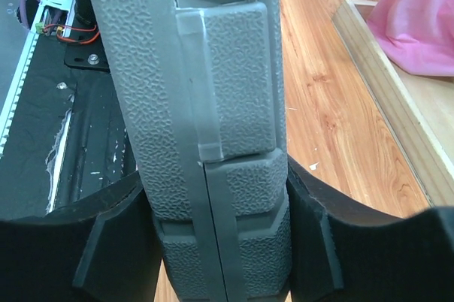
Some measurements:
(1) In this picture, how far from the camera is the grey case at column 188, row 9? In millimeters, please.
Solution: 68 millimeters.
